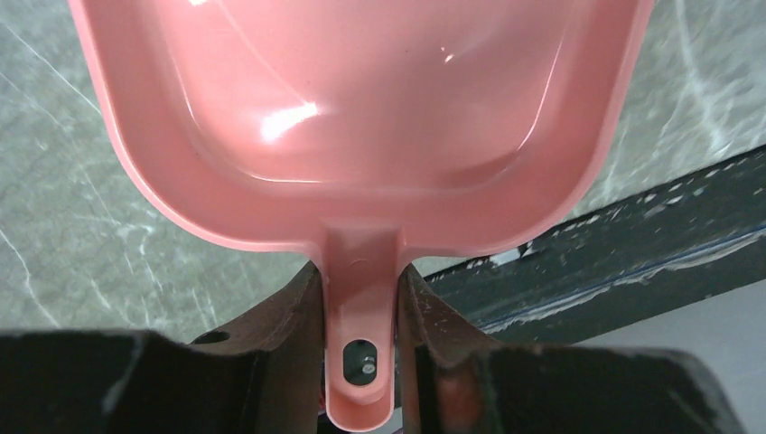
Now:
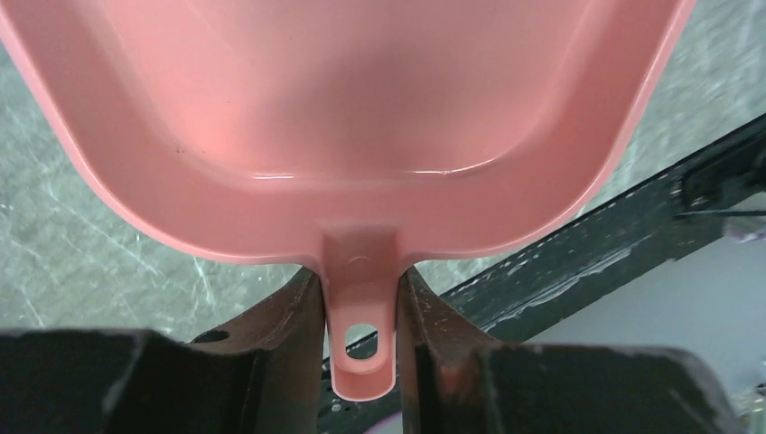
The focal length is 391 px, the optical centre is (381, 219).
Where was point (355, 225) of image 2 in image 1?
moved
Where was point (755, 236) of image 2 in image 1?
out of view
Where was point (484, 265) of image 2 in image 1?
[613, 195]
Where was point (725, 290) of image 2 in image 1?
out of view
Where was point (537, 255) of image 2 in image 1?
[699, 190]
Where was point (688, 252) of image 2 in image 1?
out of view
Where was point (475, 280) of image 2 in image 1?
[594, 218]
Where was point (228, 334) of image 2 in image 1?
on the gripper
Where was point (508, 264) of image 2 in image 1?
[650, 199]
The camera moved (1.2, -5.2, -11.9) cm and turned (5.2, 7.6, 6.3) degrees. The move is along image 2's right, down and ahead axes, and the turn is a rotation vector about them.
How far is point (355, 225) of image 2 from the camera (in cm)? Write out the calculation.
In image 1: it moved, so can't triangulate
Depth ≈ 13.2 cm
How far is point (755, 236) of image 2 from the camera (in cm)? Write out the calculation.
In image 1: out of view, so can't triangulate
Depth ≈ 45.7 cm
